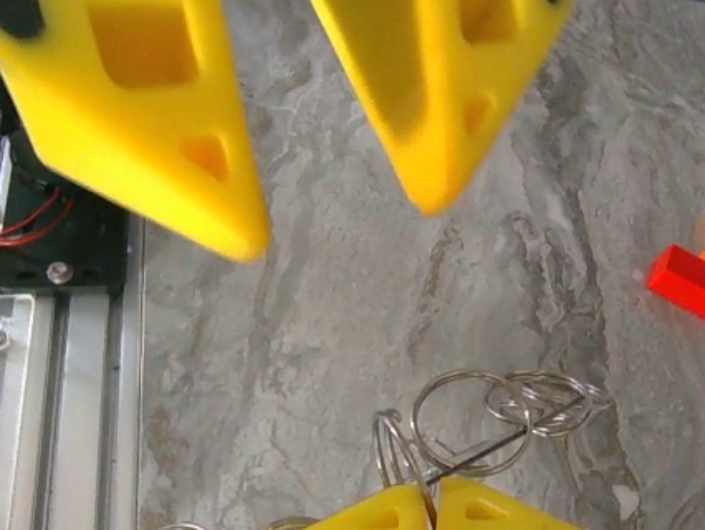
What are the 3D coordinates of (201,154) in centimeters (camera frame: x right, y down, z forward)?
(-1.9, -1.4, 8.5)

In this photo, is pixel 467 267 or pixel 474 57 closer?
pixel 474 57

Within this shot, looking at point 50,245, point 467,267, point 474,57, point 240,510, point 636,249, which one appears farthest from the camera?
point 636,249

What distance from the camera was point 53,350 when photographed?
15.52 inches

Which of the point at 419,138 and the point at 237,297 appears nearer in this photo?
the point at 419,138

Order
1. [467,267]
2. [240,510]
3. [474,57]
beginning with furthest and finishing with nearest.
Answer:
[467,267] > [240,510] > [474,57]

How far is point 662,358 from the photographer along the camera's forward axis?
17.86 inches

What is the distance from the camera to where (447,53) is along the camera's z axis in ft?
0.306

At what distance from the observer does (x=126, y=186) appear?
87mm

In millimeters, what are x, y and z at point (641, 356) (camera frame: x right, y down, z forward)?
(211, 67, 452)

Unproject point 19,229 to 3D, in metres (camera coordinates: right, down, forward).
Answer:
(-0.201, -0.022, 0.414)

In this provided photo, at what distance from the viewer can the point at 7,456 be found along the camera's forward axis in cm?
36.0

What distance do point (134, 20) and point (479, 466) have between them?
0.360 metres

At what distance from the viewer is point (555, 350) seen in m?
0.444

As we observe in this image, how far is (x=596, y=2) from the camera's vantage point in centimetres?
67.2

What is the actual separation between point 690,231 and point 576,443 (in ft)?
0.765

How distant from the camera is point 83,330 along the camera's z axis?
0.403 metres

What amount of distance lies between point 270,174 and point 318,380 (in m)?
0.162

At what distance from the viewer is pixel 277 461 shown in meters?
0.378

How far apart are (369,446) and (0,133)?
10.51 inches

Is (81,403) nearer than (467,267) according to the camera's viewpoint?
Yes

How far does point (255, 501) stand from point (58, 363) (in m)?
0.139
